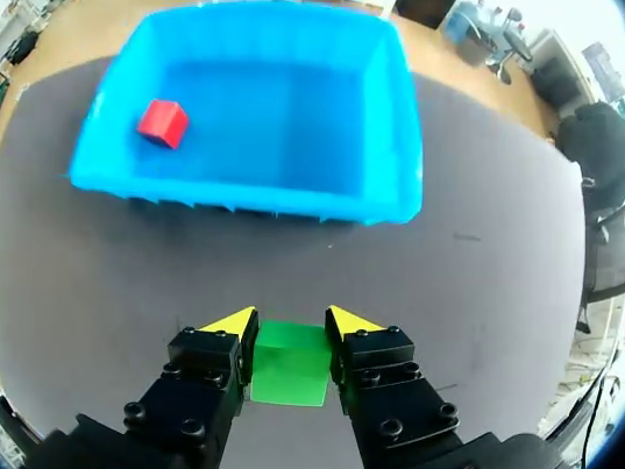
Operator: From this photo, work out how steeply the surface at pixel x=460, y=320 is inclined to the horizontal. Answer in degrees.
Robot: 0
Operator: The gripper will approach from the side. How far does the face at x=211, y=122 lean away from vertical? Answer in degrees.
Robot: 89
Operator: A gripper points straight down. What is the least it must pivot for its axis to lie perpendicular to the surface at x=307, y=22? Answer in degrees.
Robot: 86
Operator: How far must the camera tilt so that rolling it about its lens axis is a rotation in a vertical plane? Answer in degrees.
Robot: 81
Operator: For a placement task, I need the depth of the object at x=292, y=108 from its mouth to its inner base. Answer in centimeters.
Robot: 6.9
